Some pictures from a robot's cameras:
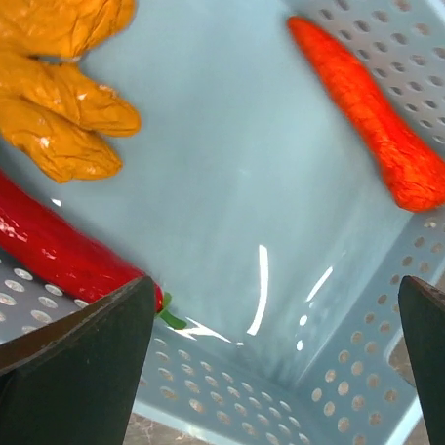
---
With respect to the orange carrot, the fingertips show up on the left side of the frame.
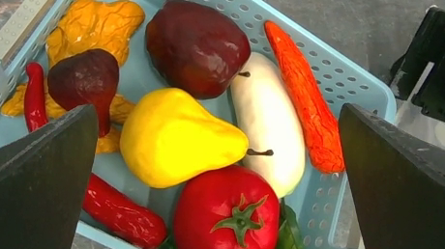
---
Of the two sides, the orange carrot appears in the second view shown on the right.
